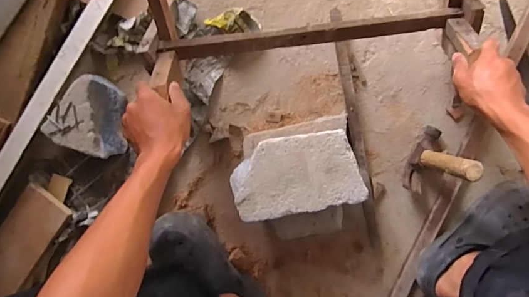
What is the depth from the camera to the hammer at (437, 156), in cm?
60.6
